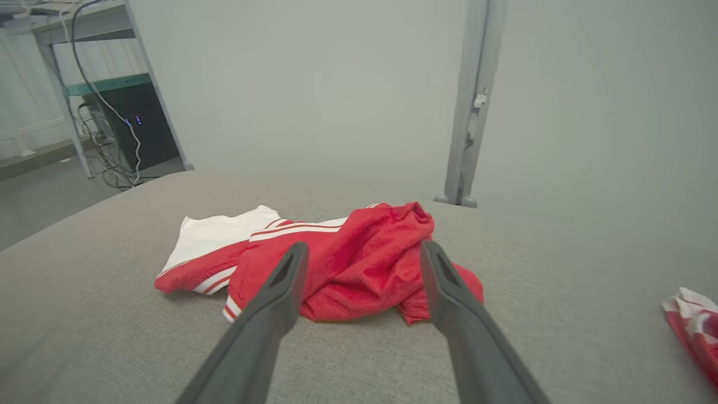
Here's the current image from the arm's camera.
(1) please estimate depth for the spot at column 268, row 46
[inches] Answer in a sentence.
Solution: The depth of the spot at column 268, row 46 is 27.9 in.
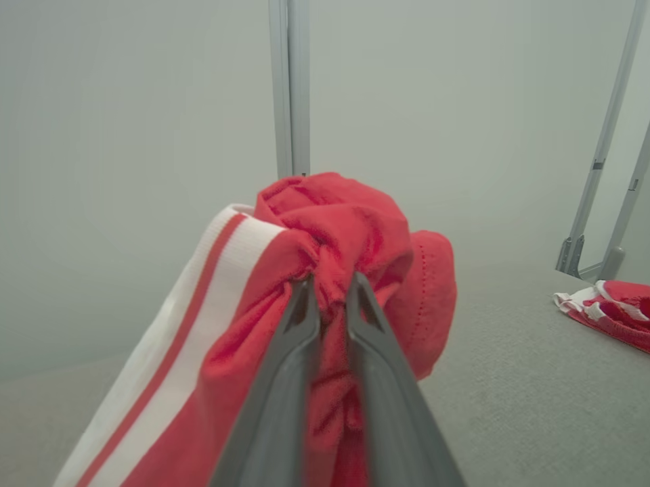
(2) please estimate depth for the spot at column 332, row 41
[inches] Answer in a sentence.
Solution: The depth of the spot at column 332, row 41 is 24.4 in.
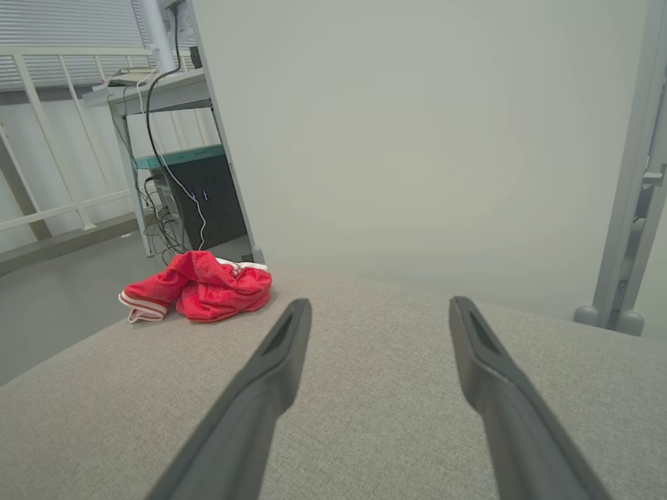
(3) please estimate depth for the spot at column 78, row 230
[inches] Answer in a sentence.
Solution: The depth of the spot at column 78, row 230 is 93.6 in.
